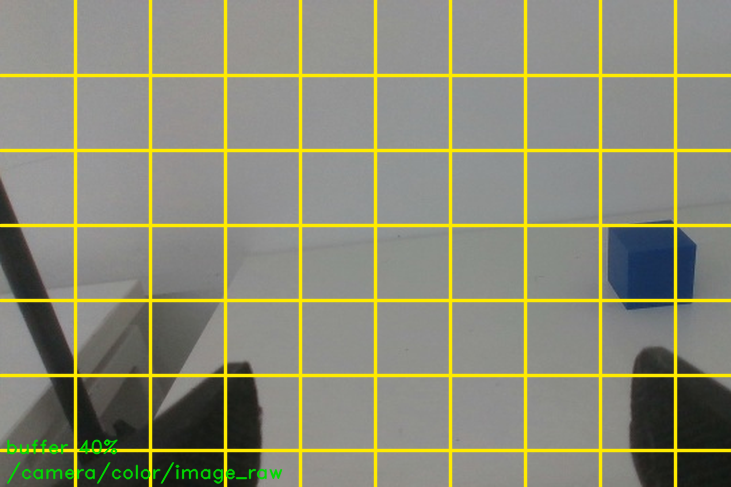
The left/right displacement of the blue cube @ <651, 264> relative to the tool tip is 163 mm right.
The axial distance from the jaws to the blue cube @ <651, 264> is 325 mm.
